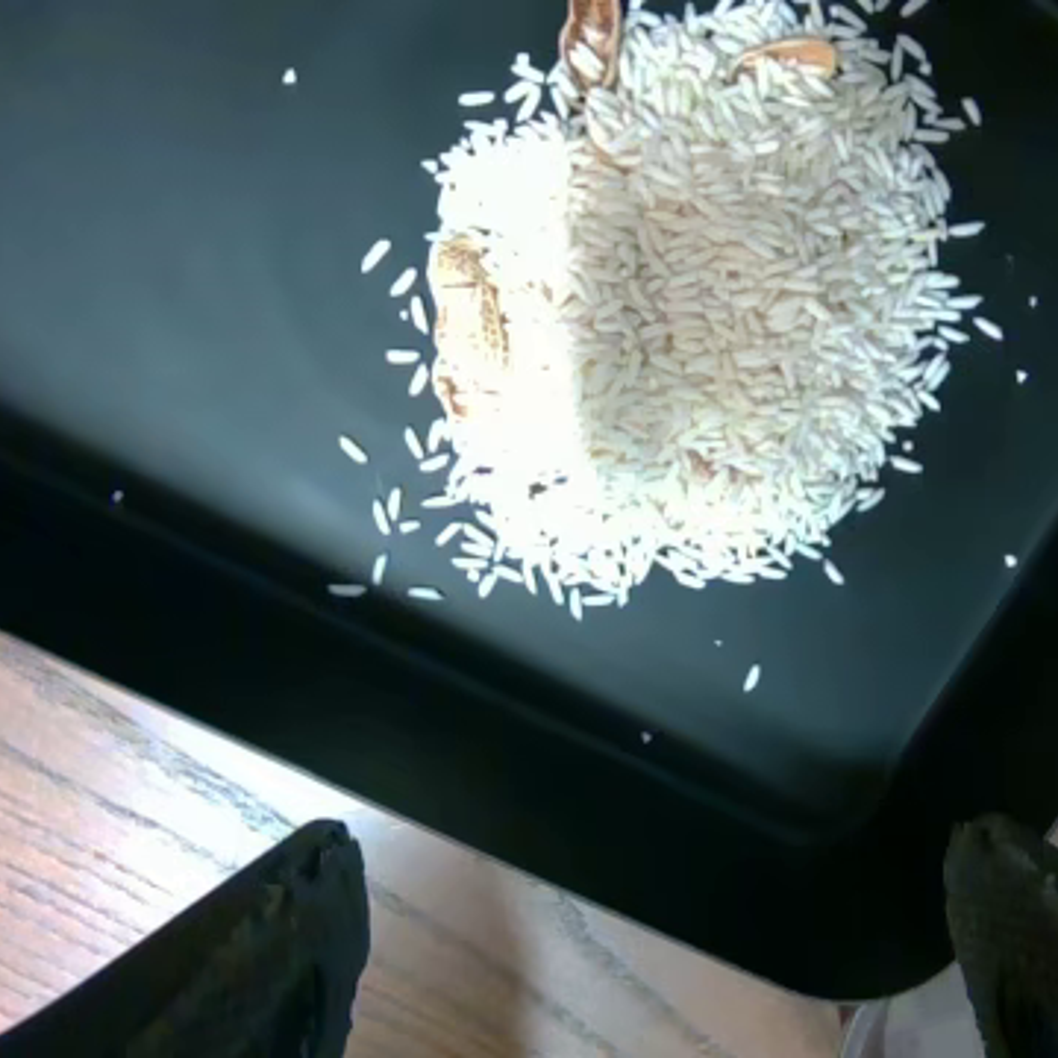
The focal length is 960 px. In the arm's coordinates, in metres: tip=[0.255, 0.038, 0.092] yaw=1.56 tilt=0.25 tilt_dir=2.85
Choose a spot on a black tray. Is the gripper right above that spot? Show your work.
Black tray: at (45, 321)
Where the gripper would land: (611, 592)
Error right in the picture ≈ -0.106 m
Error up in the picture ≈ 0.053 m
Picture right, in the arm's axes = (cos(yaw), sin(yaw)) = (cos(1.56), sin(1.56)) = (0.011, 1.000)
Picture up, in the arm's axes = (-sin(yaw), cos(yaw)) = (-1.000, 0.011)
Move = error right × picture right + error up × picture up = -0.106 × (0.011, 1.000) + 0.053 × (-1.000, 0.011) = (-0.054, -0.105) m
Target = tip + move = (0.255, 0.038) + (-0.054, -0.105) = (0.201, -0.067) m
Length of the move = √((-0.054)² + (-0.105)²) = 0.118 m
Lined up (within 0.02 m)? 0.118 ≥ 0.02, so no
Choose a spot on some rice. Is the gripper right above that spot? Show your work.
Rice: at (697, 216)
Where the gripper would land: (611, 592)
Error right in the picture ≈ 0.015 m
Error up in the picture ≈ 0.072 m
Picture right, in the arm's axes = (cos(yaw), sin(yaw)) = (cos(1.56), sin(1.56)) = (0.011, 1.000)
Picture up, in the arm's axes = (-sin(yaw), cos(yaw)) = (-1.000, 0.011)
Move = error right × picture right + error up × picture up = 0.015 × (0.011, 1.000) + 0.072 × (-1.000, 0.011) = (-0.072, 0.016) m
Target = tip + move = (0.255, 0.038) + (-0.072, 0.016) = (0.183, 0.054) m
Length of the move = √((-0.072)² + 0.016²) = 0.074 m
Lined up (within 0.02 m)? 0.074 ≥ 0.02, so no
